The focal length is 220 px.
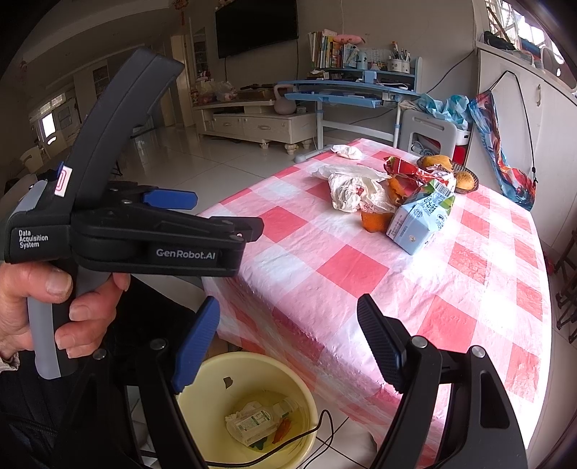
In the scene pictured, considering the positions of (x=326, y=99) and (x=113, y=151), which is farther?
(x=326, y=99)

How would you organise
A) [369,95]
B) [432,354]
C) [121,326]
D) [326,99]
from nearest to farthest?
[432,354]
[121,326]
[369,95]
[326,99]

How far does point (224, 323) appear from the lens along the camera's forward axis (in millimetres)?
381

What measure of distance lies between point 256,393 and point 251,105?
1.945 m

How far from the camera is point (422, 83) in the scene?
0.926 m

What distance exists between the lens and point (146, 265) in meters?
0.077

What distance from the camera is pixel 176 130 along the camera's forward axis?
3.094 meters

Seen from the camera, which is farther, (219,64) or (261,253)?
(219,64)

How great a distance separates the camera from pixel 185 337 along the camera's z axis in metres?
0.075

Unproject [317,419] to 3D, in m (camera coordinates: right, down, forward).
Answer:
(0.041, 0.244, 0.235)

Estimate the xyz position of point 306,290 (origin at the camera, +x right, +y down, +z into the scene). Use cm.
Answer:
(1.6, 4.4, 19.9)

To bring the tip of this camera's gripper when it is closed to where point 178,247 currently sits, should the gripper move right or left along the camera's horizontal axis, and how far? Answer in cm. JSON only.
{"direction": "left", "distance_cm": 4.7}

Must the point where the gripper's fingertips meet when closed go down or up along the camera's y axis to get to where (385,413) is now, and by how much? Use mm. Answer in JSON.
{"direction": "down", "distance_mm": 123}

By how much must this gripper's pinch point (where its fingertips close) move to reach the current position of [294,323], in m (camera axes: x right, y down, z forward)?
(0.004, 0.031, 0.049)

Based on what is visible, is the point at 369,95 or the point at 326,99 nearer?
the point at 369,95

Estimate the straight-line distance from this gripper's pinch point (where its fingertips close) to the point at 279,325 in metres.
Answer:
0.080

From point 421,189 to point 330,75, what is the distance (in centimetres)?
150.6

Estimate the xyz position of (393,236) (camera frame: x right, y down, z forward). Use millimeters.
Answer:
(121, -7, 235)

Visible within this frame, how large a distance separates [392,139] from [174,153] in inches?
83.68

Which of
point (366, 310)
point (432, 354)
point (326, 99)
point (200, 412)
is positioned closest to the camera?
point (432, 354)

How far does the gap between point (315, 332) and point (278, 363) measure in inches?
7.03

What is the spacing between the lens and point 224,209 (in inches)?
11.93

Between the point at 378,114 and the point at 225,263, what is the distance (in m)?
1.608

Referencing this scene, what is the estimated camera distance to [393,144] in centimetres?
116.3

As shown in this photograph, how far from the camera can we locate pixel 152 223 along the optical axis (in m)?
0.081

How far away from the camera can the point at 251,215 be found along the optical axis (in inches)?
11.41

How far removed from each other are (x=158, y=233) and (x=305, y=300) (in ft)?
0.467
